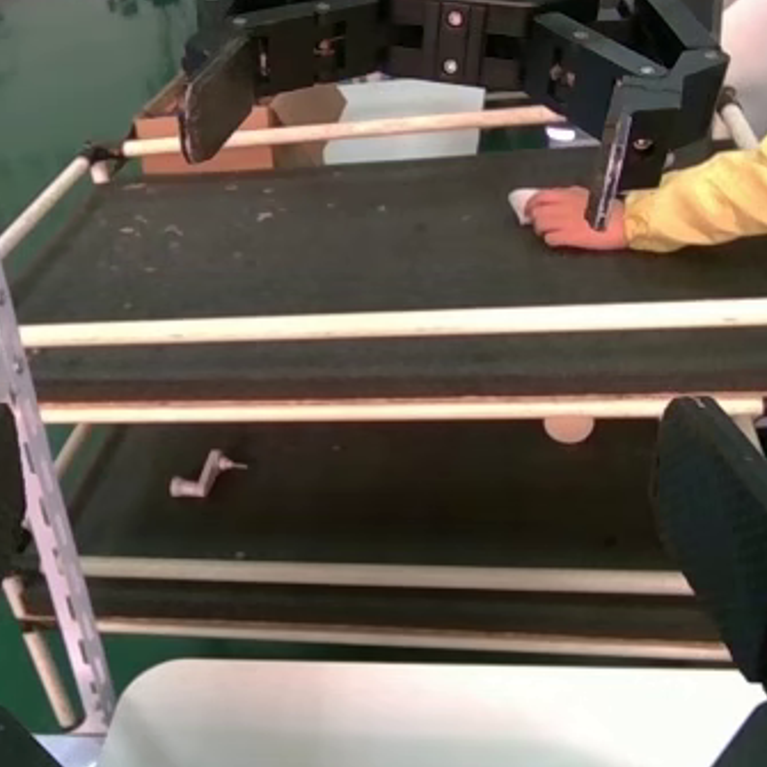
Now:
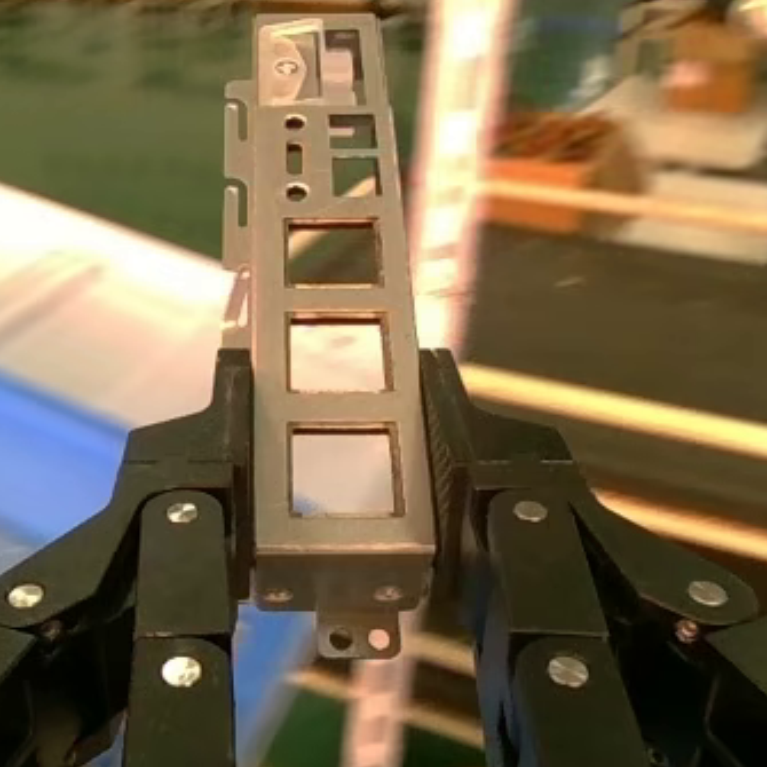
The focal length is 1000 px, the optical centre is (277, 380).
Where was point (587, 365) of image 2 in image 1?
[274, 289]
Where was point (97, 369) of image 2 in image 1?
out of view
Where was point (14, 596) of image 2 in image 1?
on the gripper
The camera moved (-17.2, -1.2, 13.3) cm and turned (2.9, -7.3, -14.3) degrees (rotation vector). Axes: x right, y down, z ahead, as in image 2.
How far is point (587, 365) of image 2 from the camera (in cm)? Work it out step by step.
Same point in image 1: (274, 289)
Lens distortion: small
Corrected for the turn = (274, 289) rotated by (-2.9, 7.3, 14.3) degrees = (417, 357)
Disparity in x = 417 - 587 = -170 px
Pixels from centre = 417 - 277 = 140 px
Depth = (focal length × move right - pixels from centre × move ahead) / disparity = (1000 × (-17.2) - 140 × 13.3) / (-170) = (-17200 - 1862) / (-170) = -19062 / (-170) = 112.1 cm
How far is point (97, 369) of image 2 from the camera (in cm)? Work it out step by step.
Same point in image 1: out of view, so can't triangulate
Depth ≈ 51.3 cm
